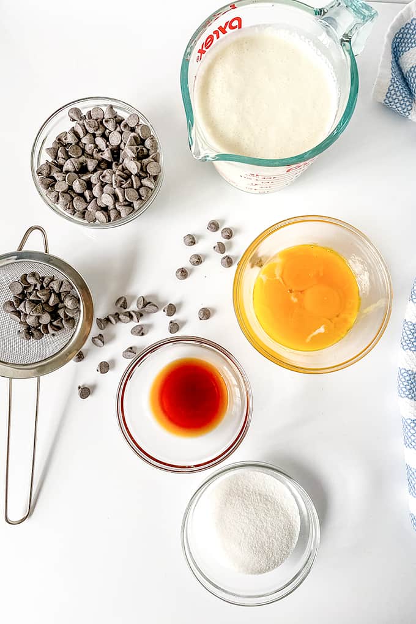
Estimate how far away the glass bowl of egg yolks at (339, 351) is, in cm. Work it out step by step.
Edges: (232, 294), (392, 294)
Actual span ≈ 11.6 cm
Span in the image = 392 - 232 = 160 px
Focal length ≈ 850 px
Distance from the camera = focal length * actual span / span in the image = 850 * 11.6 / 160 = 61.6 cm
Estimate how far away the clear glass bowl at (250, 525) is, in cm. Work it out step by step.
Edges: (250, 461), (250, 606)
Actual span ≈ 10.5 cm
Span in the image = 606 - 461 = 145 px
Distance from the camera = focal length * actual span / span in the image = 850 * 10.5 / 145 = 61.6 cm
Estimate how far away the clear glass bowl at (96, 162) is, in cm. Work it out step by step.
Edges: (30, 162), (162, 162)
Actual span ≈ 9.7 cm
Span in the image = 162 - 30 = 132 px
Distance from the camera = focal length * actual span / span in the image = 850 * 9.7 / 132 = 62.5 cm
